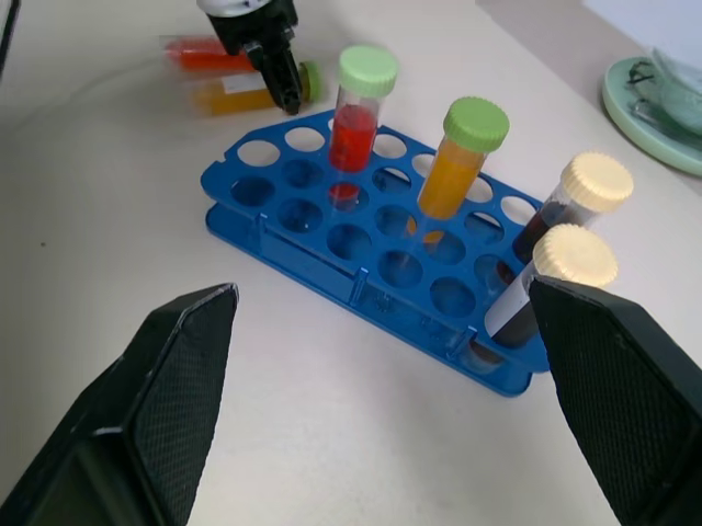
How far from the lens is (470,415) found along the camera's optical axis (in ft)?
0.861

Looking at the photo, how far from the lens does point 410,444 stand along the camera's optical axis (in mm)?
248

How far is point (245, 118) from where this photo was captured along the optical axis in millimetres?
373

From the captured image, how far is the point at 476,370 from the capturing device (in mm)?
272

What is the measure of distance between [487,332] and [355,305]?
0.277ft

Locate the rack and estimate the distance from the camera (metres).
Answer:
(328, 247), 0.261 metres

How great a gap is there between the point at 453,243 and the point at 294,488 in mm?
173

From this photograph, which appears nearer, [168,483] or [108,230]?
[168,483]

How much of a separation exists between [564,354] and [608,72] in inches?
20.81

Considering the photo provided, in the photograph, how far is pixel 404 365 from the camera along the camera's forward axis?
274 millimetres

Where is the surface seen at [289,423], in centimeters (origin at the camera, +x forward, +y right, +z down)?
(24.4, -3.2, 9.1)

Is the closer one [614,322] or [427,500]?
[614,322]

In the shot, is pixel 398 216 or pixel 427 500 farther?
pixel 398 216

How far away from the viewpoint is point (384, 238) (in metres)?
0.268

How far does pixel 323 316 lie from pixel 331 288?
0.020m

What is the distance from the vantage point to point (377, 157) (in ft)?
1.015

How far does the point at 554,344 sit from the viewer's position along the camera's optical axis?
89 millimetres

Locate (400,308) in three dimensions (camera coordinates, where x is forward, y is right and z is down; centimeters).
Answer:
(28.9, 3.7, 3.0)
